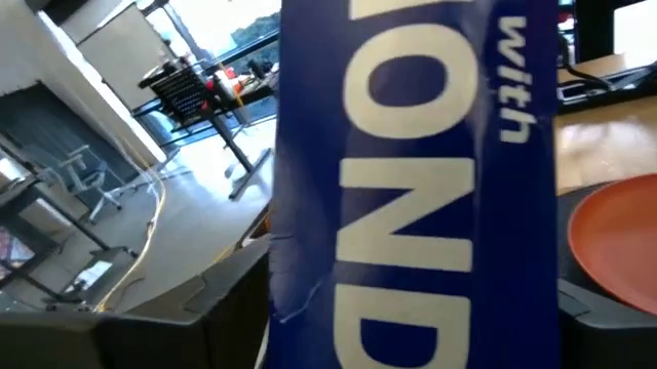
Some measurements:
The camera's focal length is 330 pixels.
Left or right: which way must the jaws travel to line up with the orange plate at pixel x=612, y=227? right
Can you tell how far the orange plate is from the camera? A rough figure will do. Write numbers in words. thirty-eight centimetres
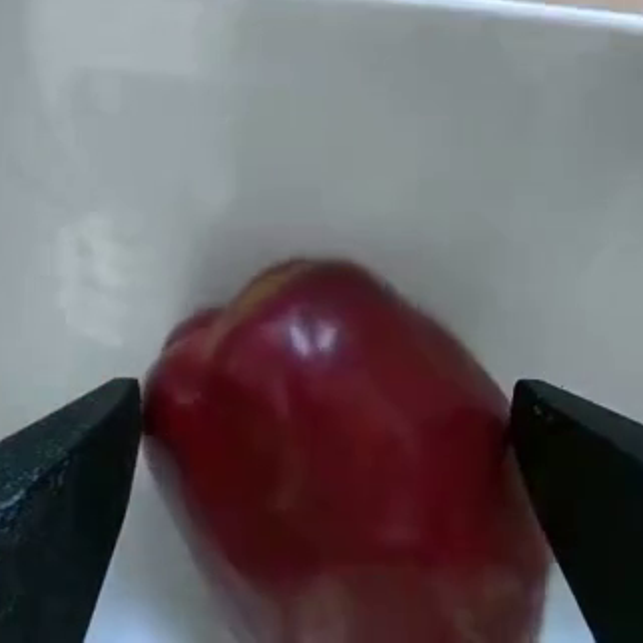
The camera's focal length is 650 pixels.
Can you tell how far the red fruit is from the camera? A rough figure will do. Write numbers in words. ten centimetres
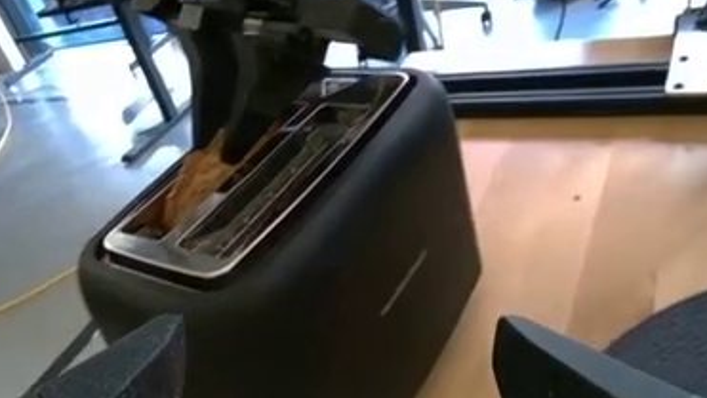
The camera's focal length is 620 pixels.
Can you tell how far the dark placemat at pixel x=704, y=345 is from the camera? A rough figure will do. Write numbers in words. thirty-seven centimetres
